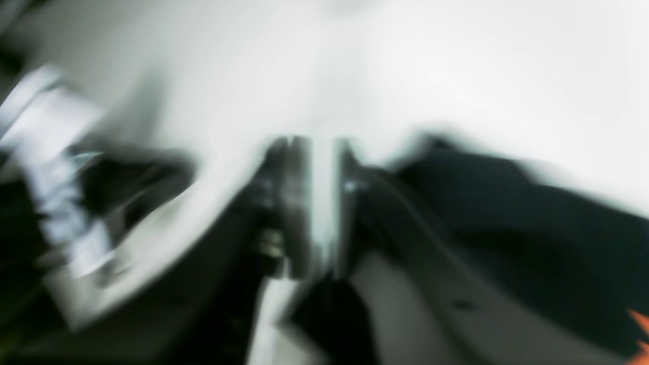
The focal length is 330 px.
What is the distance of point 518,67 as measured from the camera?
251 mm

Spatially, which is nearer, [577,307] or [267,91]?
[577,307]

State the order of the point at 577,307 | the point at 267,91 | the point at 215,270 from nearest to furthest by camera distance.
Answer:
the point at 215,270 → the point at 577,307 → the point at 267,91

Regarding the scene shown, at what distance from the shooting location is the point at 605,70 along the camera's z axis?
0.764 ft

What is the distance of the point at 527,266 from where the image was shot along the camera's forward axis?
0.206 m

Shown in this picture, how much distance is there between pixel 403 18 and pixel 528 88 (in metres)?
0.122

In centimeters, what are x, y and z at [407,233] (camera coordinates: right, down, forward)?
(1.9, 1.2, 7.7)

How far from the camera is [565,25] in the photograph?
24.9 centimetres

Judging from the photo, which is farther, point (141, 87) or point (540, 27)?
point (141, 87)

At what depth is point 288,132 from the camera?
0.297 m

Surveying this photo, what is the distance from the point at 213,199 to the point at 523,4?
30.8 cm

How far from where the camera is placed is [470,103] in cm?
25.4

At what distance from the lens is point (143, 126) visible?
0.359m

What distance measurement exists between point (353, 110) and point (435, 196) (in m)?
0.103

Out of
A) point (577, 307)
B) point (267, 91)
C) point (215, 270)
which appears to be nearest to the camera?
point (215, 270)

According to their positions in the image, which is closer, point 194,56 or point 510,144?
point 510,144

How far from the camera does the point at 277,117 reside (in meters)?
0.305

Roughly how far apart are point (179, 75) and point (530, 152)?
350mm

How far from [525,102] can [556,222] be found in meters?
0.090

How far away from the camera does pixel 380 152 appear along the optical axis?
0.262 m

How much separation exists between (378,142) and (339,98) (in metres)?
0.058

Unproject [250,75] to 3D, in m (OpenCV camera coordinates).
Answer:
(-0.076, -0.109, 0.332)

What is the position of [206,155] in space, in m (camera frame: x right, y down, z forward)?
(-0.117, -0.027, 0.319)
